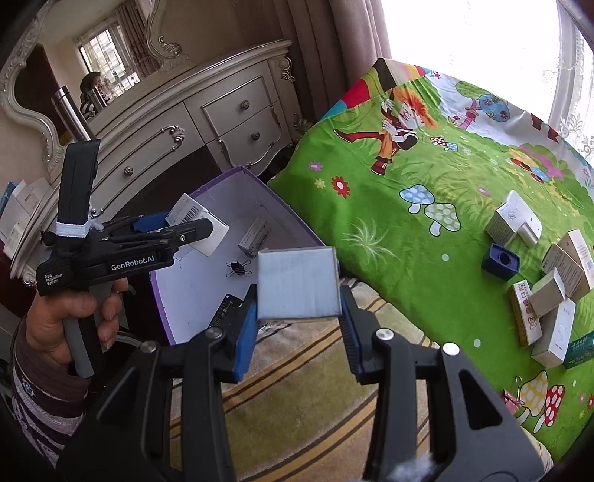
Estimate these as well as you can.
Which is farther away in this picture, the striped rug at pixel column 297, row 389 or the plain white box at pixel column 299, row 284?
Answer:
The striped rug
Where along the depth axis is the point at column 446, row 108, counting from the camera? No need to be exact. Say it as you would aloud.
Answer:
Forty-two centimetres
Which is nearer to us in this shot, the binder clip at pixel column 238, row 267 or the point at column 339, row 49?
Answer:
The binder clip at pixel column 238, row 267
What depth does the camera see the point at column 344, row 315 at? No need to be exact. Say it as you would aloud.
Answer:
Nine centimetres
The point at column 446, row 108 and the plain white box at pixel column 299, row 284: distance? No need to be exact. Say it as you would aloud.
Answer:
Fifty-eight centimetres
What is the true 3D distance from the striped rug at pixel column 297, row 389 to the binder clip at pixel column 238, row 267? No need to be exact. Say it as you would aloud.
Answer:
Thirty-one centimetres
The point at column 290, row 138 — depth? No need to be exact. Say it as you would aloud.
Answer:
Seventy-seven centimetres
